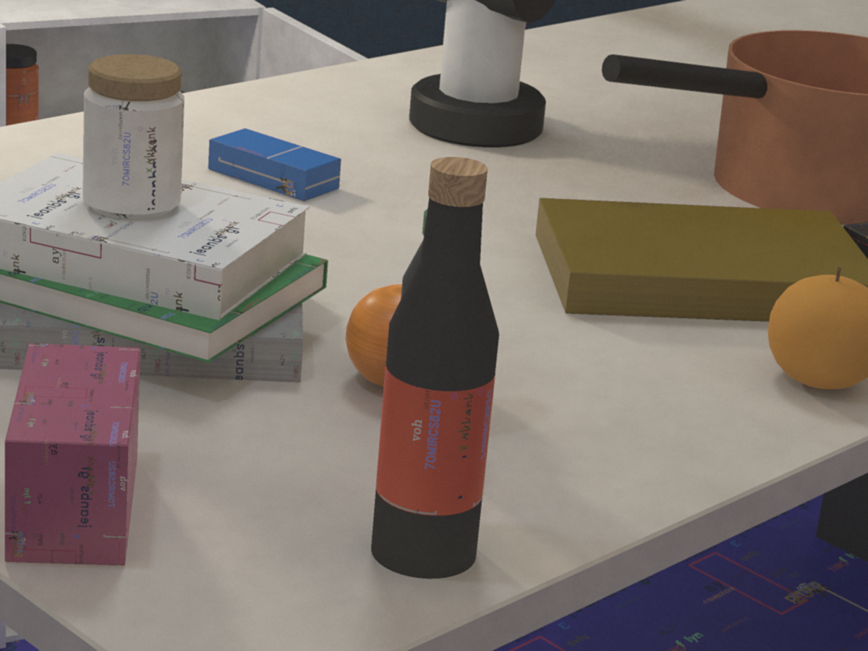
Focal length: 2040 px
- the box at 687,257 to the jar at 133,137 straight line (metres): 0.4
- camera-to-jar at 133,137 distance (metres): 1.3
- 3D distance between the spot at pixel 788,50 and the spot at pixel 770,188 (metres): 0.2
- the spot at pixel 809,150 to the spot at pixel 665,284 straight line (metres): 0.3
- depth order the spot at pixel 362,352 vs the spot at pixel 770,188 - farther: spot at pixel 770,188
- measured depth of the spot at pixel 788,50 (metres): 1.9
